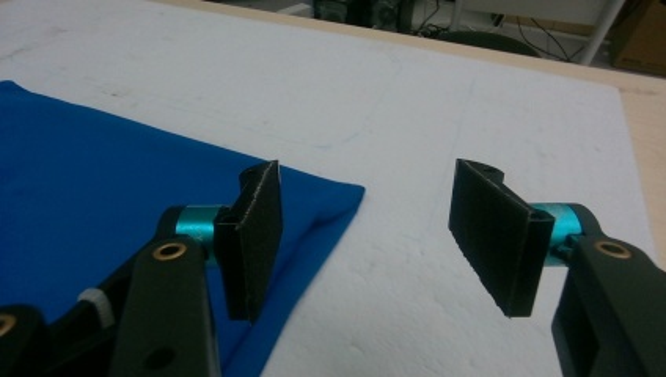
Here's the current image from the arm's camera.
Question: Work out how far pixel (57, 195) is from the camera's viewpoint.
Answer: 22.2 centimetres

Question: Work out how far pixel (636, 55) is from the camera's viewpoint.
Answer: 158.8 centimetres

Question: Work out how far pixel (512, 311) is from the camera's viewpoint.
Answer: 8.1 centimetres

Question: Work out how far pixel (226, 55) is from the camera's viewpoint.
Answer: 37.0 centimetres

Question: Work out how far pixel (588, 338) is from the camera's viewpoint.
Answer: 6.4 centimetres

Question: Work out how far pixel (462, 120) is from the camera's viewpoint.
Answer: 28.0 centimetres

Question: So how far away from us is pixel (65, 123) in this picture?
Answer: 27.3 centimetres

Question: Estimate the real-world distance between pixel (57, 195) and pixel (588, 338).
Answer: 27.9 centimetres

